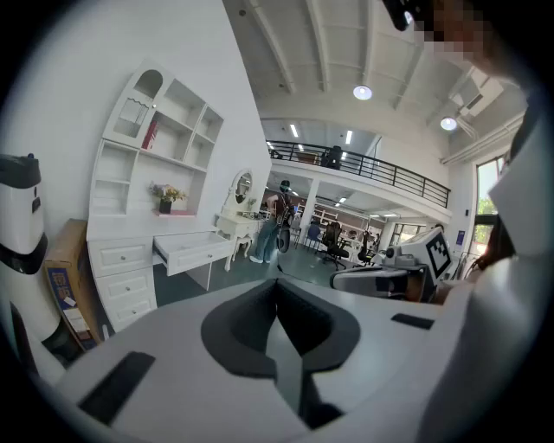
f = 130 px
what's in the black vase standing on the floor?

The dark vase holds flowers, but it's on the white desk unit, not on the floor.

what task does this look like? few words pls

Probably opening or closing a drawer

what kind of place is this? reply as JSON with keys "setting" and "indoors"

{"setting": "large open workspace with a mezzanine", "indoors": true}

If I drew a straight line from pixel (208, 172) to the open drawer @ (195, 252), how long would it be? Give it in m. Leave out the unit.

0.93

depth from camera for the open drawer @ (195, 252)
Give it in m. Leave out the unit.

0.73

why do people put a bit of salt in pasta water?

It seasons the pasta as it cooks.

